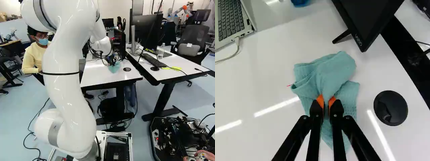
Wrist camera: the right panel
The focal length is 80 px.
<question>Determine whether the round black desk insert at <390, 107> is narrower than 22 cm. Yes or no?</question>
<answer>yes</answer>
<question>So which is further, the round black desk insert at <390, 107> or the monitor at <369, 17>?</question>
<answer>round black desk insert</answer>
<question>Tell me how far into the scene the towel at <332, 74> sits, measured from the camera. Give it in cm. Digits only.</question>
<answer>17.3</answer>
